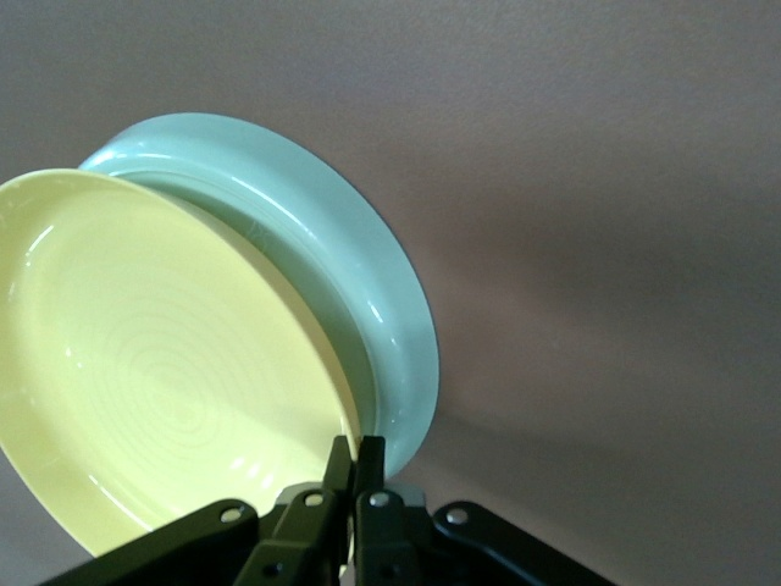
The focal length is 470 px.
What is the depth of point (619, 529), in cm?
17.9
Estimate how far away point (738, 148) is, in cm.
12.0
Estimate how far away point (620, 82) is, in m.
0.123
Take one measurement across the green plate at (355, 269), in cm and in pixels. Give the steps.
Actual size: about 14.6 cm
Edges: (156, 117), (437, 397)
Apparent size = sqrt((437 - 156)^2 + (397 - 117)^2) = 397 px
